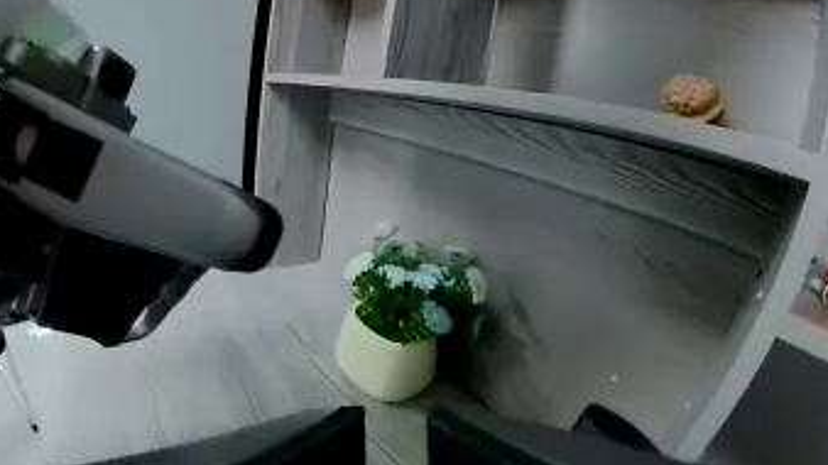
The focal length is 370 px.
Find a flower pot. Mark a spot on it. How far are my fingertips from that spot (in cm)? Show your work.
Where the fingertips would meet: pixel (366, 405), depth ≈ 10.7 cm
Flower pot: pixel (388, 373), depth ≈ 39.6 cm
Forward = object depth − fingertip depth = 39.6 − 10.7 = 28.9 cm
Right of the fingertips ≈ 0.5 cm
Down from the fingertips ≈ 10.4 cm
Straight-line distance = √(forward² + right² + down²) = √(28.9² + 0.5² + 10.4²) = 30.7 cm
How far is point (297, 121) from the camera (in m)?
0.59
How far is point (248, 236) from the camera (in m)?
0.10
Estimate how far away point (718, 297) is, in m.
0.22
